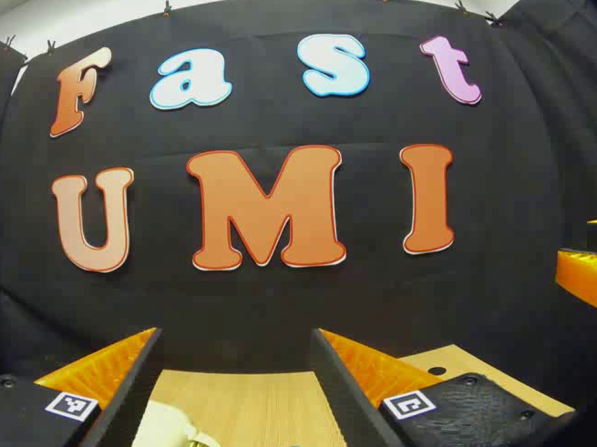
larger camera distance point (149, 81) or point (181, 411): Point (149, 81).
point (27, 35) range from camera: 26.7 inches.
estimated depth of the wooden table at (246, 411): 23.3 inches.
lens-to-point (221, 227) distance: 28.6 inches.
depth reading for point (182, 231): 28.3 inches.
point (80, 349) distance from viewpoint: 28.0 inches.
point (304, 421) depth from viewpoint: 21.3 inches.
